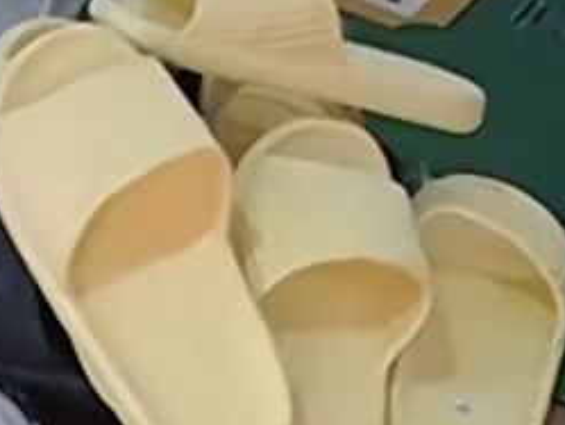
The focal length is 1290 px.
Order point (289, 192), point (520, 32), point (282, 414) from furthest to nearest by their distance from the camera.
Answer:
point (520, 32)
point (289, 192)
point (282, 414)

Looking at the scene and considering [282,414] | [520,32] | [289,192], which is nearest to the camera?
[282,414]

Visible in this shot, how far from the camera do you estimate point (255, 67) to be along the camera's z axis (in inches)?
28.53

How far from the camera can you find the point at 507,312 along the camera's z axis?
78.0 centimetres

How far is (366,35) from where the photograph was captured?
3.621 feet

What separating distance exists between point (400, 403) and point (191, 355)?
0.148 meters

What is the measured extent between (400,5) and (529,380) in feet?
1.514

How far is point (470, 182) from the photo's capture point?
828mm

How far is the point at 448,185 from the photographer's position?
819 mm

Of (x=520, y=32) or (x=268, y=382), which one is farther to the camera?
(x=520, y=32)

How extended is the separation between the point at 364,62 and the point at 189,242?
222mm

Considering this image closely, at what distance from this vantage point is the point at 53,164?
2.061 ft

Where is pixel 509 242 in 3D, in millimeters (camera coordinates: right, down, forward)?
(130, 17, 774)

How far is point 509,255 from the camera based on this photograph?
0.776 metres

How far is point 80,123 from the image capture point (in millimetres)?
639

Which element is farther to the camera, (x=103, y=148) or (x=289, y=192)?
(x=289, y=192)

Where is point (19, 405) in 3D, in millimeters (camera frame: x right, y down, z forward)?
(-138, 102, 675)

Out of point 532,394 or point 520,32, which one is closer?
point 532,394

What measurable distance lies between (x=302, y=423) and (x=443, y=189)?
0.213m

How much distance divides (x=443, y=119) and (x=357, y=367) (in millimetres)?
185

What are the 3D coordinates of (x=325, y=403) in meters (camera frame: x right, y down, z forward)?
(0.021, 0.096, 0.669)

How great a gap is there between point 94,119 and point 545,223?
32.0 cm

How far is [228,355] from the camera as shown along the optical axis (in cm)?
60.8
